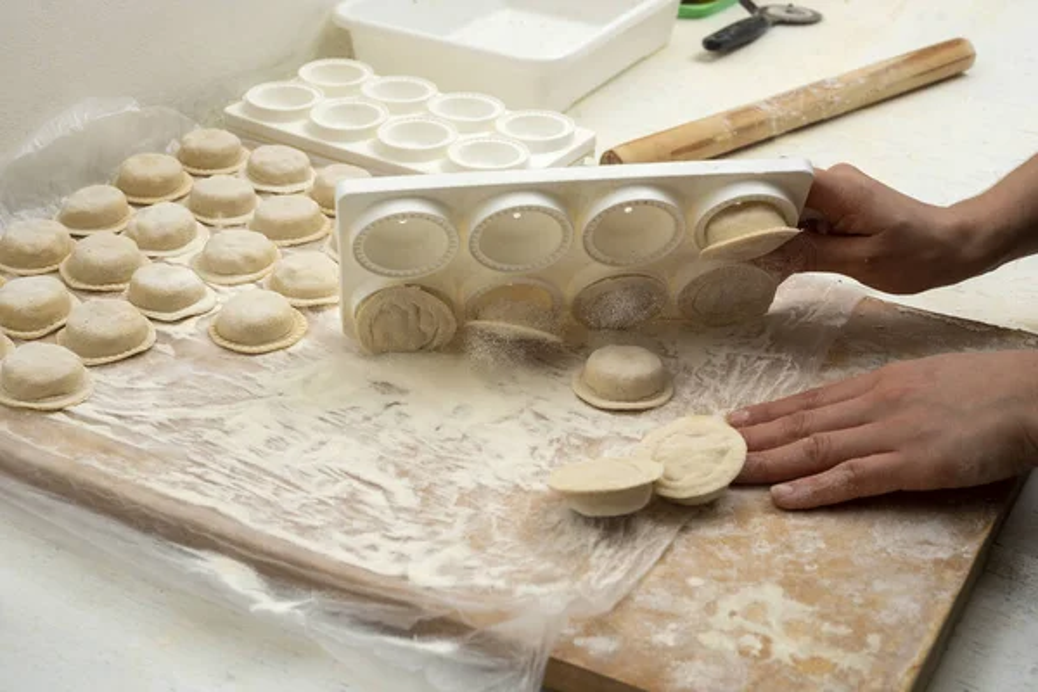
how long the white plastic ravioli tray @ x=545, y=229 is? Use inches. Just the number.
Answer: 11.8
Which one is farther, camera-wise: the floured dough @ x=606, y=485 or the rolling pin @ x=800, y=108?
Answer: rolling pin
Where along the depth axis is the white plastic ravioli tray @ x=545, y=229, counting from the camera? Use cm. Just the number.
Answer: 116.2
